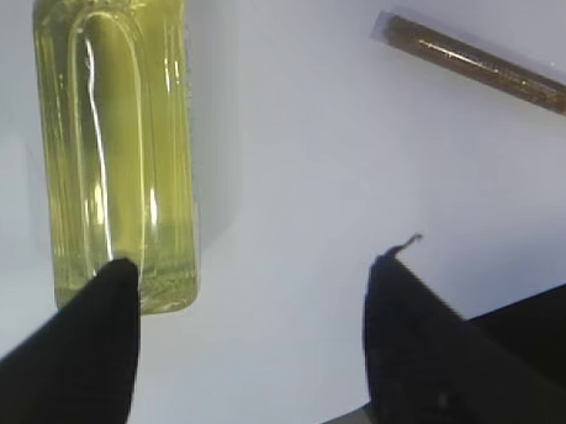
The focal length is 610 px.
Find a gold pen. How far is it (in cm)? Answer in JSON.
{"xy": [407, 36], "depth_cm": 29.0}
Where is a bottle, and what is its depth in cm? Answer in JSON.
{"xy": [109, 11], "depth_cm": 23.2}
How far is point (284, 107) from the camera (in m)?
0.300
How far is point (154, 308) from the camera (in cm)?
25.2
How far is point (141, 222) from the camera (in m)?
0.247
